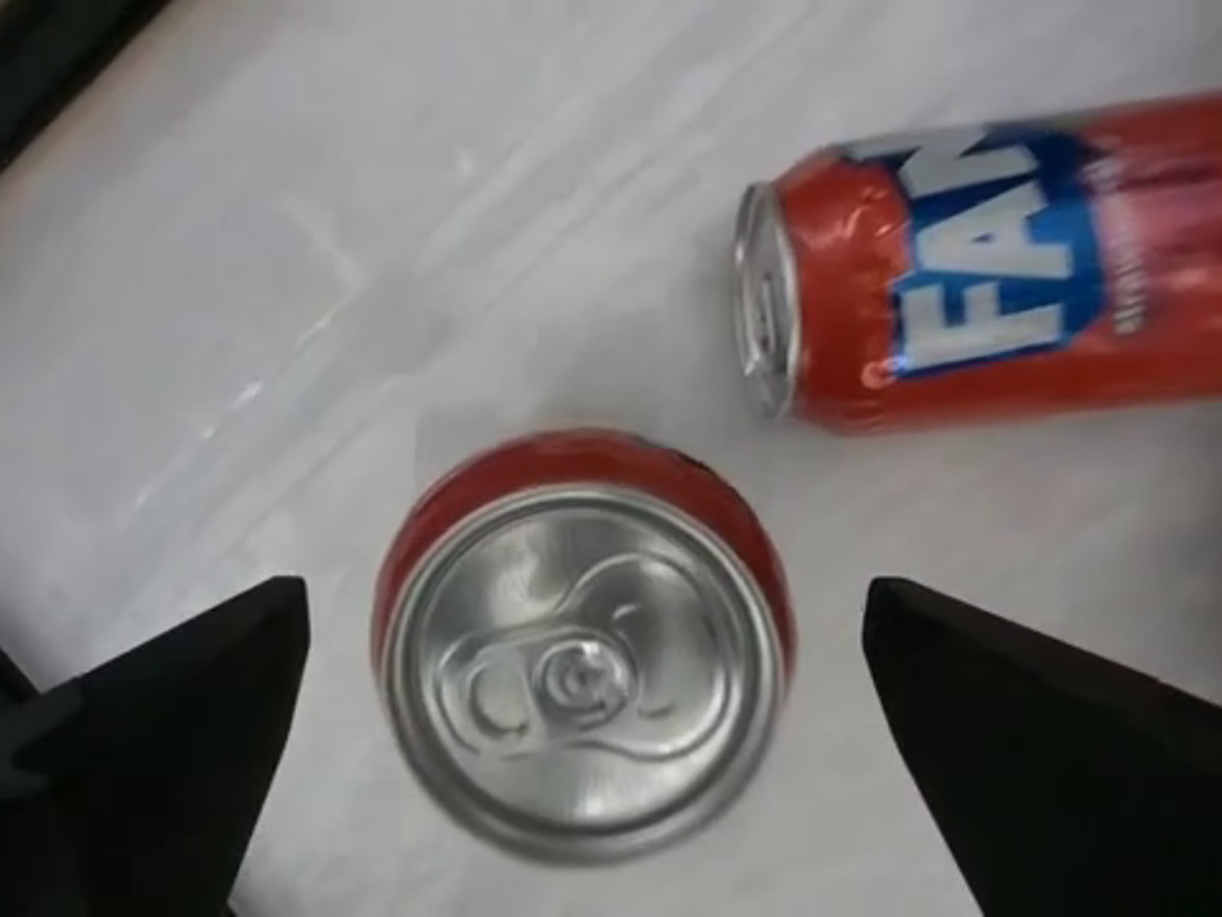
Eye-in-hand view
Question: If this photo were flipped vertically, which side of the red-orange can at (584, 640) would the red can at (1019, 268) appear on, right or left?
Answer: Right.

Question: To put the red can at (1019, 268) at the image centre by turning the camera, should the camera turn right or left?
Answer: Right.

